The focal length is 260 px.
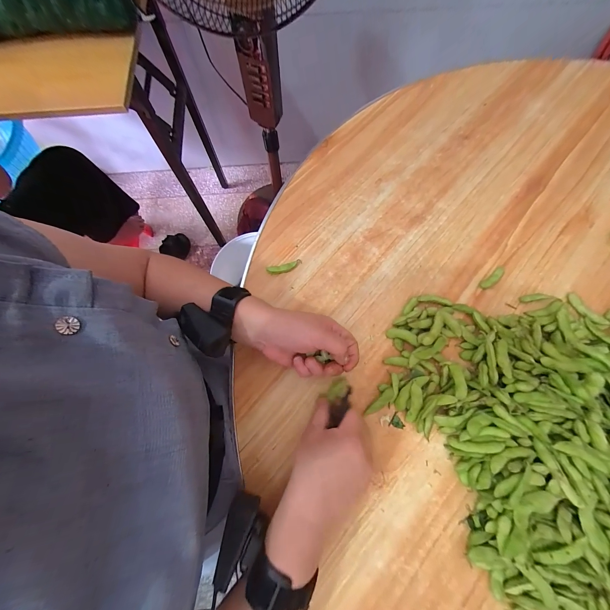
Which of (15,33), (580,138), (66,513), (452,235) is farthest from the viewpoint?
(15,33)

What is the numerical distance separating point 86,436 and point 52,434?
0.018m

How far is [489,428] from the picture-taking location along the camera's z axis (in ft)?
0.996

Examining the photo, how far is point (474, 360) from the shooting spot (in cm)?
33.8

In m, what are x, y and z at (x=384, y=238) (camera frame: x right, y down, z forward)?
(0.127, -0.107, 0.410)

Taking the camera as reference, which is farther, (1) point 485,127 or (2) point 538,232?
(1) point 485,127

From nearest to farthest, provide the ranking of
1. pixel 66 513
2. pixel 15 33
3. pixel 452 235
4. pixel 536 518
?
pixel 66 513 → pixel 536 518 → pixel 452 235 → pixel 15 33

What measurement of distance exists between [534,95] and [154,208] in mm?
1583

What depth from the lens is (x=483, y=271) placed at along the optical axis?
387mm

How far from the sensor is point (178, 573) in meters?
0.176

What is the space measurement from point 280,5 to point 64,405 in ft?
2.556

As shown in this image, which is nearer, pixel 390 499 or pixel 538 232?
pixel 390 499

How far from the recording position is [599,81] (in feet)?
1.648

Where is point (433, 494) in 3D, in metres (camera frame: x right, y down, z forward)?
(0.153, 0.227, 0.307)

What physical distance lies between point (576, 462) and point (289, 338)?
339 millimetres

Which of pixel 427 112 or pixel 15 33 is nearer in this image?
pixel 427 112

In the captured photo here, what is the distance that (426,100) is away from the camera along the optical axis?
1.604 feet

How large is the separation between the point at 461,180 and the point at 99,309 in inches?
21.00

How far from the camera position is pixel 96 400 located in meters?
0.174

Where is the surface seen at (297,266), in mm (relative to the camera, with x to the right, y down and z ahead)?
(-12, -58, 395)

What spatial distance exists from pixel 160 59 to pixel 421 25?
0.948 metres

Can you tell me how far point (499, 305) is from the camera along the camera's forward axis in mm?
372

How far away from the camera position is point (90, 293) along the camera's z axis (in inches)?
7.32
